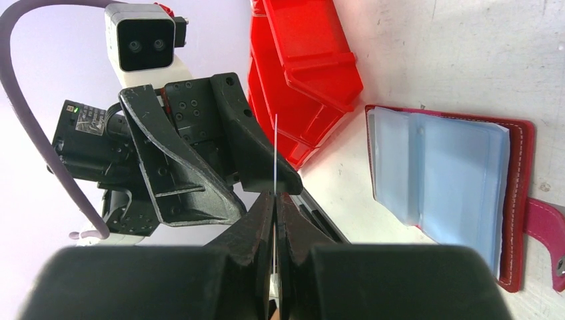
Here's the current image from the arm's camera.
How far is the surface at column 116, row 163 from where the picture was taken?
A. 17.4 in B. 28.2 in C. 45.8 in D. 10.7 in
D.

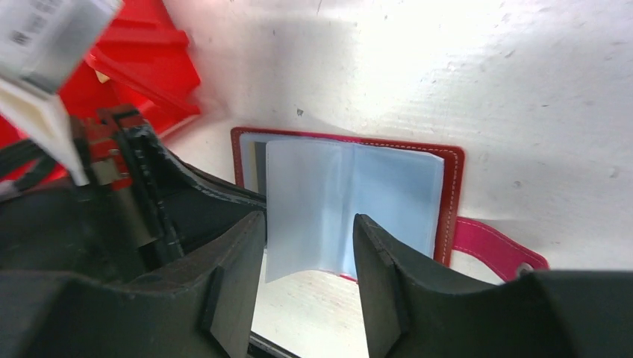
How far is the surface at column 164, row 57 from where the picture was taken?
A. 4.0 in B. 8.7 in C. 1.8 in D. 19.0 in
B.

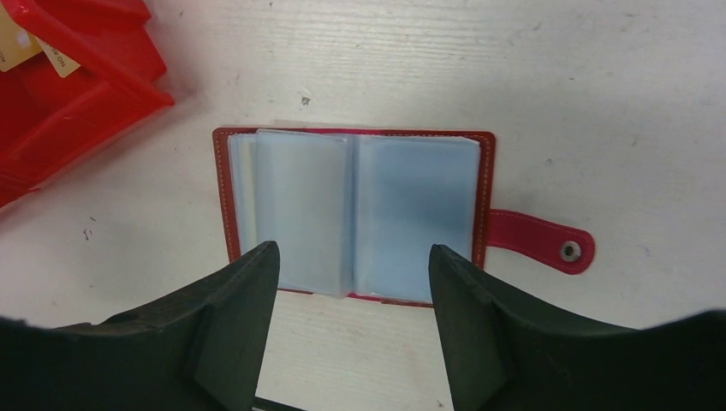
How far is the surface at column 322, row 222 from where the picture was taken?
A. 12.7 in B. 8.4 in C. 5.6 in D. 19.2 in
B.

